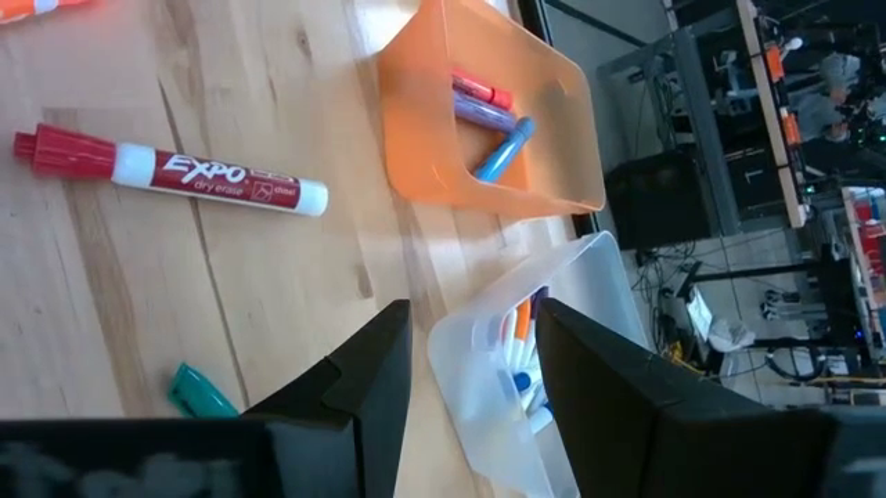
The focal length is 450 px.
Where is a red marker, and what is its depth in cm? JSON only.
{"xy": [69, 154], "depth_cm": 16.1}
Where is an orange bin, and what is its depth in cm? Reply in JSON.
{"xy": [523, 195], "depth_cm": 28.5}
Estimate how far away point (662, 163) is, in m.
2.342
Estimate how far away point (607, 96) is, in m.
2.721
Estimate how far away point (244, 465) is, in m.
0.037
